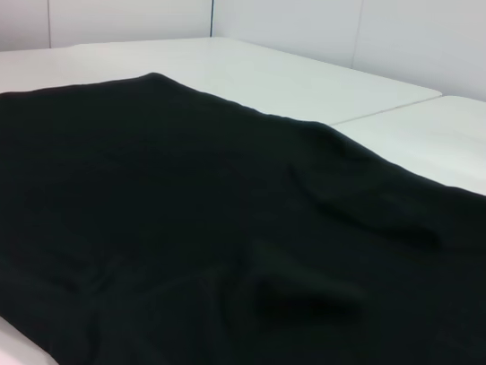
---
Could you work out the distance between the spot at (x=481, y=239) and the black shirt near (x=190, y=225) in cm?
23.9 centimetres

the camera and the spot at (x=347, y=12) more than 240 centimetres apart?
nope

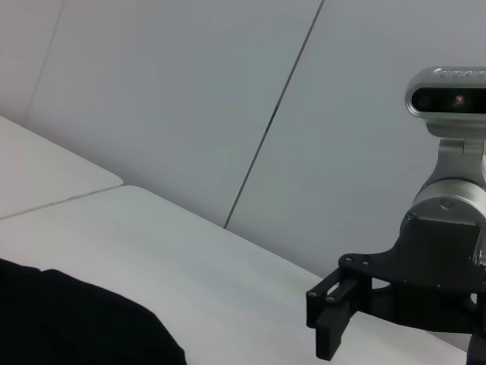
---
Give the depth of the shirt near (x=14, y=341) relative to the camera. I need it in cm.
Around 44.6 centimetres.

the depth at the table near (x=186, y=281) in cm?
69.1 centimetres, roughly.

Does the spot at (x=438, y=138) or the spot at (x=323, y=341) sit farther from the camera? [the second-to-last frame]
The spot at (x=438, y=138), it's more distant.

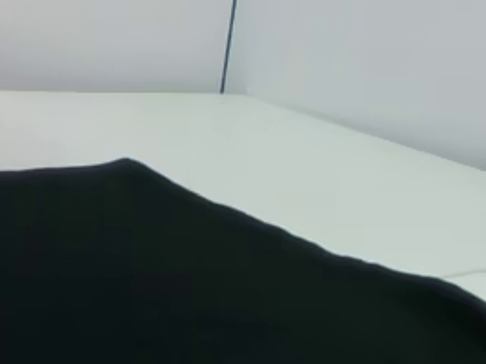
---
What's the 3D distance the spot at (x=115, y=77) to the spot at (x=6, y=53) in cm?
I get 14.2 centimetres.

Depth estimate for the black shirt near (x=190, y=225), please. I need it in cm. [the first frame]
Depth: 43.7 centimetres.

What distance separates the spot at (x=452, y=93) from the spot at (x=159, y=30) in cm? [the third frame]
My estimate is 34.3 centimetres.

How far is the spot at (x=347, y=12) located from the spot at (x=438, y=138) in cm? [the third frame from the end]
Around 46.6 centimetres.

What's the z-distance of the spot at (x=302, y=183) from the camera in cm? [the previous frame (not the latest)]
That's 91.6 centimetres.

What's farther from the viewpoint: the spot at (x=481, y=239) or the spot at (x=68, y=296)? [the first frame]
That would be the spot at (x=481, y=239).

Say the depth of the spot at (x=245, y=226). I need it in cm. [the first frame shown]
About 44.3 centimetres.

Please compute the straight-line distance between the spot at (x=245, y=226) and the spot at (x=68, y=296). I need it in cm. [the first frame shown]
I get 15.4 centimetres.

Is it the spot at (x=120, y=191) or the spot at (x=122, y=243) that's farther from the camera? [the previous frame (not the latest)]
I'd go with the spot at (x=120, y=191).

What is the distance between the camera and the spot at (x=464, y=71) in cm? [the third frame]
Roughly 117.7 centimetres from the viewpoint.

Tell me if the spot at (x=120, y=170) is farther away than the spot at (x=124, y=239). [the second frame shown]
yep

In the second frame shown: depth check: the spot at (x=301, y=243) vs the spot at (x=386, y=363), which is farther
the spot at (x=301, y=243)

